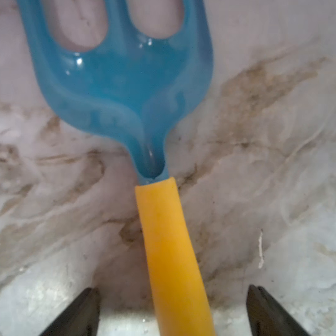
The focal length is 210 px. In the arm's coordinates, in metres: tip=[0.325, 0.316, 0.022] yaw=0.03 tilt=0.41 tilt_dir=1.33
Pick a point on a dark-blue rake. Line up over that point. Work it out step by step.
Dark-blue rake: pixel (127, 78)
Going straight down, the gripper lands at: (174, 288)
Offset right in the picture ≈ -0.021 m
Offset up in the picture ≈ 0.091 m
Picture right, in the arm's axes = (cos(yaw), sin(yaw)) = (cos(0.03), sin(0.03)) = (1.000, 0.030)
Picture up, in the arm's axes = (-sin(yaw), cos(yaw)) = (-0.030, 1.000)
Move = offset right · picture right + offset up · picture up = -0.021 · (1.000, 0.030) + 0.091 · (-0.030, 1.000) = (-0.024, 0.090) m
Target = tip + move = (0.325, 0.316) + (-0.024, 0.090) = (0.301, 0.406) m
Length of the move = √((-0.024)² + 0.090²) = 0.093 m
Lined up before the move (within 0.02 m)? 0.093 ≥ 0.02, so no
